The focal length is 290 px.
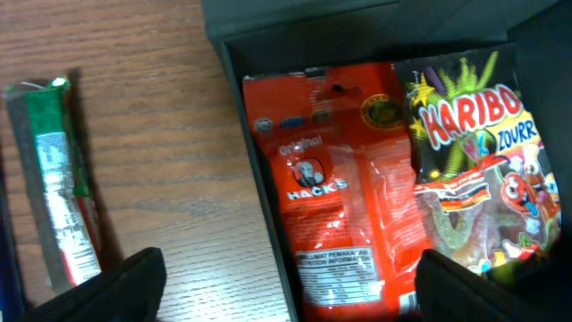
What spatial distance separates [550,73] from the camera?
0.588 ft

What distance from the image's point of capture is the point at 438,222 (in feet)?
0.53

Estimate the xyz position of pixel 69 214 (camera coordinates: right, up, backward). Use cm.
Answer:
(-12.5, -3.0, -16.4)

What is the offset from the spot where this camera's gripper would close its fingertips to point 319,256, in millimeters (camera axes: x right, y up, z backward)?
(19, -20, -69)

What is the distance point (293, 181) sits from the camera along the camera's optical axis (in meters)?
0.17

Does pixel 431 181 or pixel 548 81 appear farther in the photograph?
pixel 548 81

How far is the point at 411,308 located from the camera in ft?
0.53

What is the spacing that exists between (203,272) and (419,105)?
166 mm

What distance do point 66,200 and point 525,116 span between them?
287 millimetres

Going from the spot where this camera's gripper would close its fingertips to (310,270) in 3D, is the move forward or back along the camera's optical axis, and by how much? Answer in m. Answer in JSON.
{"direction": "forward", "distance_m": 0.071}

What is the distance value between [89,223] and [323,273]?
14.1cm

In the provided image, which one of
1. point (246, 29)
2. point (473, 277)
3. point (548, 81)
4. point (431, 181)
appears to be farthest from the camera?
point (548, 81)

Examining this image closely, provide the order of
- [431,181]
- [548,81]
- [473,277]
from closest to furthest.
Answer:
[473,277] < [431,181] < [548,81]

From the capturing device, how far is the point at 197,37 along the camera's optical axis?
0.625 ft

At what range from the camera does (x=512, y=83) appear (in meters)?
0.20

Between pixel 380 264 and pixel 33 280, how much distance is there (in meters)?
0.21

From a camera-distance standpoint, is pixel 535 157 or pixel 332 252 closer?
pixel 332 252

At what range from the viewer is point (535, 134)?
0.19 m

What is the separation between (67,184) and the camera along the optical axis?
16.5cm

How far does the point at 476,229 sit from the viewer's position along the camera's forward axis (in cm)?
16.3

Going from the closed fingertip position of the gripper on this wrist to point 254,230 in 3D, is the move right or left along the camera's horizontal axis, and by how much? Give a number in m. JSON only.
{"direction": "left", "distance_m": 0.021}

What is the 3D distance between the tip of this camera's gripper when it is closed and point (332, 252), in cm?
7.4

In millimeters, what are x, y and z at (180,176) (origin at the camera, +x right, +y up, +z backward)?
(-70, -10, -189)

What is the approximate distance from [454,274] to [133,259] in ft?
0.29

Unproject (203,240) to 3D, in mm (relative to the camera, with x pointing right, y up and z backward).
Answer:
(-55, -52, -190)

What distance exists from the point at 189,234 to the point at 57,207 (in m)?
0.07

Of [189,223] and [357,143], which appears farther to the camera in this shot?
[189,223]
